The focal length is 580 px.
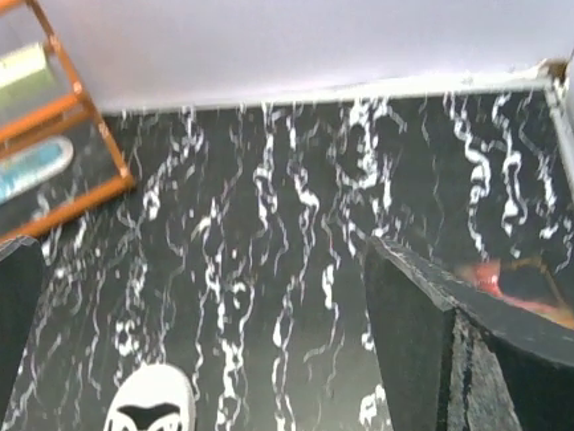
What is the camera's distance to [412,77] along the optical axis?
33.62 inches

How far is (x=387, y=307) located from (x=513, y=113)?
74.0 cm

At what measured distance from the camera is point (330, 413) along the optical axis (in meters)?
0.62

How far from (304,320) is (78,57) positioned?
52.0 cm

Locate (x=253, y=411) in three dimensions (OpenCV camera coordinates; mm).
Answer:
(-37, 209, 627)

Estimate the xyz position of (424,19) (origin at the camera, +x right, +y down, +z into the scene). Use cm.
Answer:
(18.3, -26.3, 77.6)

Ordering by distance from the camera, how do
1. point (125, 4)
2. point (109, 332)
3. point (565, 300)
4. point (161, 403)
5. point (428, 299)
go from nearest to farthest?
point (428, 299), point (161, 403), point (565, 300), point (109, 332), point (125, 4)

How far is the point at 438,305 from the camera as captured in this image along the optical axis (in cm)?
10.0

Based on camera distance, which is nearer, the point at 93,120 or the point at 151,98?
the point at 93,120

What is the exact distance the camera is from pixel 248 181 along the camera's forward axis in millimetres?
791

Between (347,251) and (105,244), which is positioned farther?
(105,244)

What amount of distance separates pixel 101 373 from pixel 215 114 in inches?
16.06

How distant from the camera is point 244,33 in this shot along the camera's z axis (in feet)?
2.62

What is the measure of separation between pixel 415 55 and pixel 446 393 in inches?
30.89

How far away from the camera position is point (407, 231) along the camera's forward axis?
721mm

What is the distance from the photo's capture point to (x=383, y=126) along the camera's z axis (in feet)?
2.66

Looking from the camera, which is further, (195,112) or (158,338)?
(195,112)

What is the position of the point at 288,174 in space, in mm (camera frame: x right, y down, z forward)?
(0, -57, 789)

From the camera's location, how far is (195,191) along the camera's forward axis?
2.600ft

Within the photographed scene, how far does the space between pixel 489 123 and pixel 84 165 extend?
1.892 feet

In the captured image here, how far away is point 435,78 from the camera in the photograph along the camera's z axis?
848 mm

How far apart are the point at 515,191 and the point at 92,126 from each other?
1.949ft

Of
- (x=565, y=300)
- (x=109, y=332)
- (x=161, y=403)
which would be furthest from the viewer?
(x=109, y=332)
